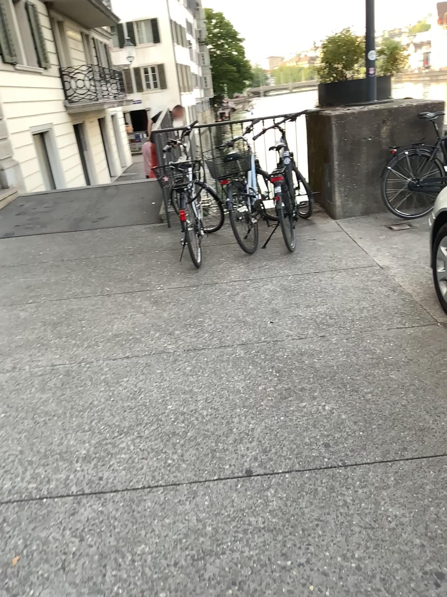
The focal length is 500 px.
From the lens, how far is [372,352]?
2811 mm

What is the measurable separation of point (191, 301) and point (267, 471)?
1934mm

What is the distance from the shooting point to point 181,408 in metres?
2.49

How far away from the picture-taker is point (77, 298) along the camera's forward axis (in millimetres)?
4074

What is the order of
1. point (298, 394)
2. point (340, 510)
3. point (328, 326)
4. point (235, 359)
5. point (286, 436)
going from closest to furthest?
point (340, 510), point (286, 436), point (298, 394), point (235, 359), point (328, 326)

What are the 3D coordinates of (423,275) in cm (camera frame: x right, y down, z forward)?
(151, -16, 375)

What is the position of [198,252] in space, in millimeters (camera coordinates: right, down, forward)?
(-242, -409, 4535)

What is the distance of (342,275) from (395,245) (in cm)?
86

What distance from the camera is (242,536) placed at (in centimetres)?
175

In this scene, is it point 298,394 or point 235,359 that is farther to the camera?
point 235,359

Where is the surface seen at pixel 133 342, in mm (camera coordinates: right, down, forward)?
(-596, 299, 3229)

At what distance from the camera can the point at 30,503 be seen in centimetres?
199

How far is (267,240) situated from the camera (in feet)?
16.2

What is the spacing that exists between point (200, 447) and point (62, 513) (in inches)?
24.1

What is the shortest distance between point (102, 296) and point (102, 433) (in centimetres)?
189

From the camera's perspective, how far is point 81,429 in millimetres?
2404

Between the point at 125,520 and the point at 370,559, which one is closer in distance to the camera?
the point at 370,559

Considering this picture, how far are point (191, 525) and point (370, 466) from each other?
0.75 metres

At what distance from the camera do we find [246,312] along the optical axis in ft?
11.4

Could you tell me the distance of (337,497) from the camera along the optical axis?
1870 millimetres

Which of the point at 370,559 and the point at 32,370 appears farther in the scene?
the point at 32,370

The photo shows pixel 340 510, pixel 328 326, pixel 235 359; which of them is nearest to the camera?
pixel 340 510

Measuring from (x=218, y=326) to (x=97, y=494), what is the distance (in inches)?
60.0
